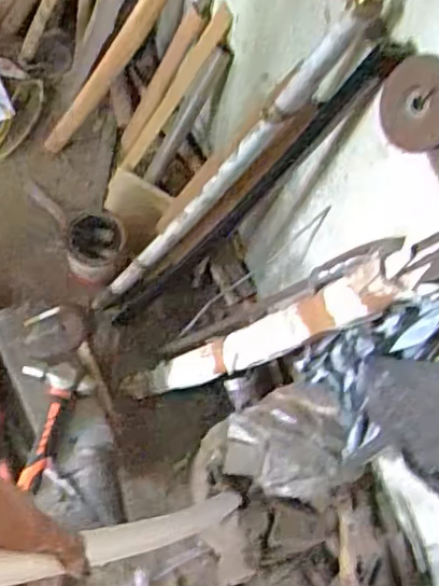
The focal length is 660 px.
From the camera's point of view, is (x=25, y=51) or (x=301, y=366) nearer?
(x=301, y=366)

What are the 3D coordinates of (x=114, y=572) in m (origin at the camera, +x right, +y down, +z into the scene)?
(-0.176, 0.467, 1.065)

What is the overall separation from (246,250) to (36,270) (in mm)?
409

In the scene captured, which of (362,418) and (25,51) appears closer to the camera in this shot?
(362,418)

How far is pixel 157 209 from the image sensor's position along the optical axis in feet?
4.252

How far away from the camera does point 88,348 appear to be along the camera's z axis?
1245mm

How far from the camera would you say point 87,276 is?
120.6cm

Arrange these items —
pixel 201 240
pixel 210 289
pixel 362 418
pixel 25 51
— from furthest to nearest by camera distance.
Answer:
pixel 25 51 → pixel 210 289 → pixel 201 240 → pixel 362 418

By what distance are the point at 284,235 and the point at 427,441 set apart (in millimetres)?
486

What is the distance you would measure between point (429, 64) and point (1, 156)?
3.040 feet

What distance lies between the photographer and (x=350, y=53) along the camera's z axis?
0.786m

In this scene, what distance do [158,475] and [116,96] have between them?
79.3 cm

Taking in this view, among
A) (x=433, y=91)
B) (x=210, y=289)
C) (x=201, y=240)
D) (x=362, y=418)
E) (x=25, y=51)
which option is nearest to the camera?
(x=433, y=91)

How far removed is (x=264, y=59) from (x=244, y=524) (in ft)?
2.381

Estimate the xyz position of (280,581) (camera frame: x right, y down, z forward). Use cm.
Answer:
(10.6, 50.1, 111.3)

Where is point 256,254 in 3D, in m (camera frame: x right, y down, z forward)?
(0.070, -0.071, 1.253)

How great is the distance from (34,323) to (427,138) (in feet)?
2.265

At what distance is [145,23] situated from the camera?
1.296 meters

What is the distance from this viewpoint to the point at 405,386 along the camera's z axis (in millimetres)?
792

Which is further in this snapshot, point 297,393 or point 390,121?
point 297,393

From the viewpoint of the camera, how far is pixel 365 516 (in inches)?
39.54

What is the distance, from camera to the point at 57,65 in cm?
144.0

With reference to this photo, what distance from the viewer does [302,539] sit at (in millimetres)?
1004
